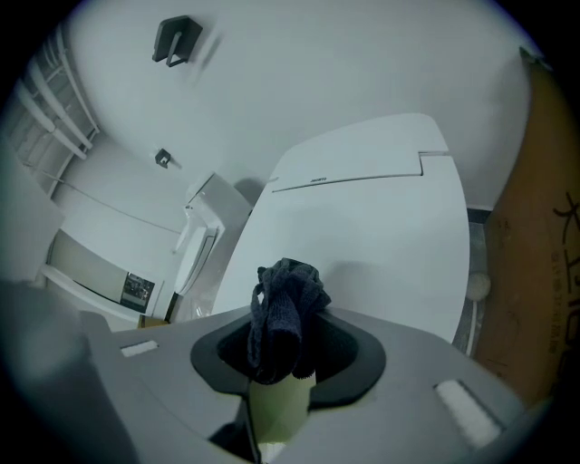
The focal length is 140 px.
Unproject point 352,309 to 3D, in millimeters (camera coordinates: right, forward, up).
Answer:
(63, 123, -75)

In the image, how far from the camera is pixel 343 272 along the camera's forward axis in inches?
5.75

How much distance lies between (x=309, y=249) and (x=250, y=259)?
0.435ft

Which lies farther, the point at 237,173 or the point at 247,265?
the point at 237,173

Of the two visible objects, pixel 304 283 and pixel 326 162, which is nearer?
pixel 304 283

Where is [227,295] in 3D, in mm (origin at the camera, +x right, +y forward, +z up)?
(-131, 258, -125)

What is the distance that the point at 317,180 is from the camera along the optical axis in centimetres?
24.3

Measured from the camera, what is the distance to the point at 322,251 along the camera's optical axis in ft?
0.577

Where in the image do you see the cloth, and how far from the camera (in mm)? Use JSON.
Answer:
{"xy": [282, 316], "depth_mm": 75}

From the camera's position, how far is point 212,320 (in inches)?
2.68

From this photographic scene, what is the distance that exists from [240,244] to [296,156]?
274mm

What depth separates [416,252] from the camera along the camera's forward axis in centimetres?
10.6

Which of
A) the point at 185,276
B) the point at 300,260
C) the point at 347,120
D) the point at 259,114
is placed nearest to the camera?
the point at 300,260

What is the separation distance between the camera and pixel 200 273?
63.8 cm

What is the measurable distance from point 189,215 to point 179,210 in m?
0.850

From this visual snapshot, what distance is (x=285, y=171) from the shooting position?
0.337 meters

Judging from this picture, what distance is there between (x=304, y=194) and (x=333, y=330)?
22.7 centimetres

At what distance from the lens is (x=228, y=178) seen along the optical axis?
37.63 inches
